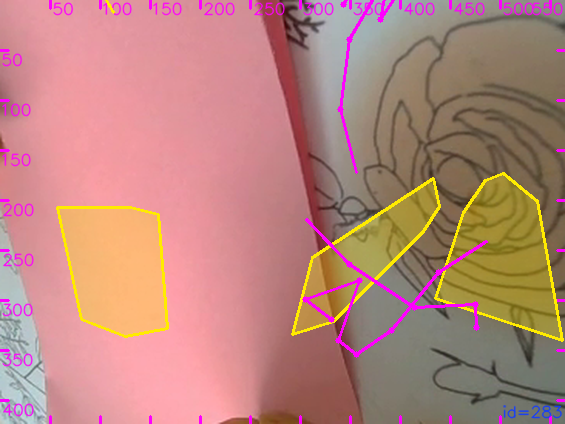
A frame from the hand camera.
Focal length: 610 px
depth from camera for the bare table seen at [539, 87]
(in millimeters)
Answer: 48
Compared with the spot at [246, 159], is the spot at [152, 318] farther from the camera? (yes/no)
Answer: Yes.
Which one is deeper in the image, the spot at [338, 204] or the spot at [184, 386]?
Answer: spot at [184, 386]
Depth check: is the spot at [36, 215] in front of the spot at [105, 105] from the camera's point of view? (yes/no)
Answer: No.
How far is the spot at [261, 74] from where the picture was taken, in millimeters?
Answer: 65
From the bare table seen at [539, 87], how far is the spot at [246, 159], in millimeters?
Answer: 34
